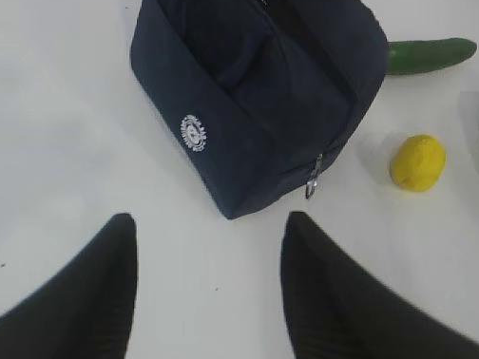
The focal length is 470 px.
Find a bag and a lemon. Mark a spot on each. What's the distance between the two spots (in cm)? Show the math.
Bag: pixel (259, 57), depth: about 34.1 cm
Lemon: pixel (417, 164), depth: about 48.1 cm
Difference across the image: about 20.0 cm
Depth difference = 48.1 - 34.1 = 14.0 cm
Distance = sqrt(difference across the image^2 + depth difference^2) = sqrt(20.0^2 + 14.0^2) = 24.4 cm
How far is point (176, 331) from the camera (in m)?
0.378
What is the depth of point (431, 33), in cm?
66.7
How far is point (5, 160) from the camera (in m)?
0.429
